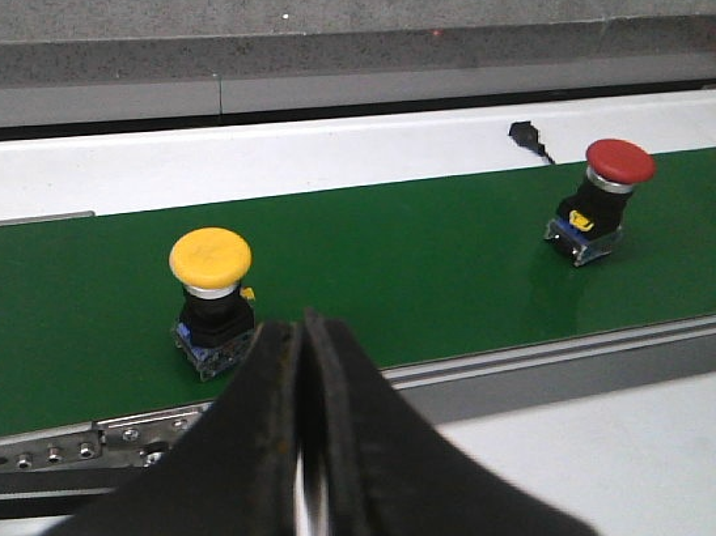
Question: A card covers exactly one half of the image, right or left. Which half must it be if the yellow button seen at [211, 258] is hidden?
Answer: left

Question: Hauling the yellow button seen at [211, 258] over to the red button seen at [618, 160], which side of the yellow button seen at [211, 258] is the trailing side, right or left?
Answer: left

